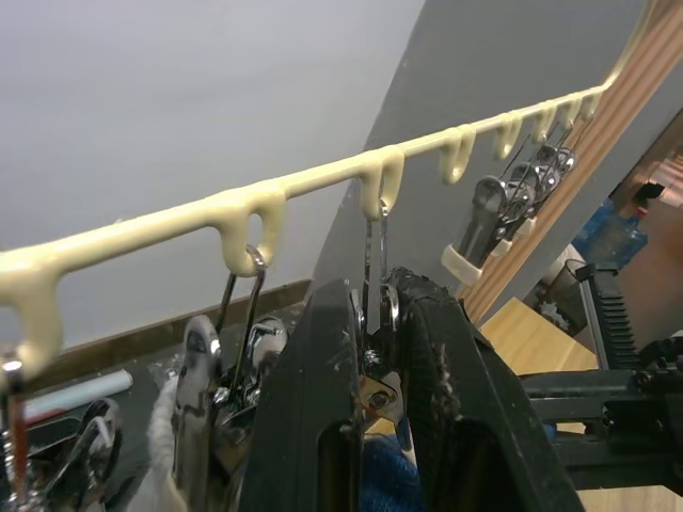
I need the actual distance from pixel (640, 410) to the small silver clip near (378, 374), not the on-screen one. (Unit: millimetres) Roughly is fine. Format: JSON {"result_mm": 89}
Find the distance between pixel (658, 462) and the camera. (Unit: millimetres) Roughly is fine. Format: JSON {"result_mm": 125}
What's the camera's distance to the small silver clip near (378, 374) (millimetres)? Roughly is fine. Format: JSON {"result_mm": 97}
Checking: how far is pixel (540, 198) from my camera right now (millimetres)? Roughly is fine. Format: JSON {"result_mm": 183}
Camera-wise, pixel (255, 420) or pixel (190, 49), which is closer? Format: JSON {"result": "pixel (255, 420)"}
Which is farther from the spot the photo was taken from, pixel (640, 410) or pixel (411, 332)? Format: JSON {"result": "pixel (640, 410)"}
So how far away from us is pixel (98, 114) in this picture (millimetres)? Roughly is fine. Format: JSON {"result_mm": 608}
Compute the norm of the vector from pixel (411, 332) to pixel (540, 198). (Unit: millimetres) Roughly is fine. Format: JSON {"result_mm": 133}
